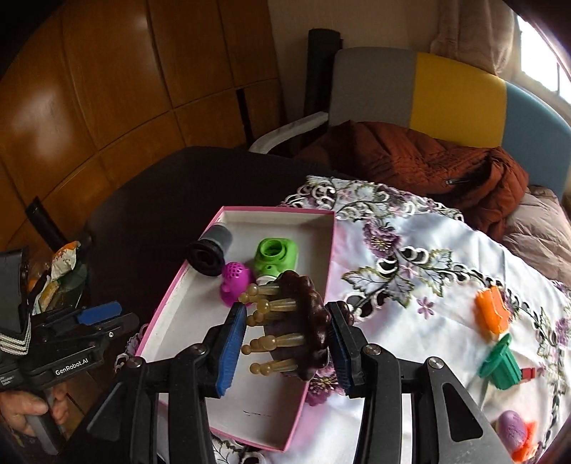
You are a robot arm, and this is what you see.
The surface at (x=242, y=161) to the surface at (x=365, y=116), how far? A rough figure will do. Roughly 58 cm in a straight line.
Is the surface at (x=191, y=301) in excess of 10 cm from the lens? yes
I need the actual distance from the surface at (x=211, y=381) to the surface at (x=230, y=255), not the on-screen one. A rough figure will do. Just about 26 cm.
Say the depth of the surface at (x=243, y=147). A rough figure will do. The surface at (x=243, y=147) sits about 118 cm away.
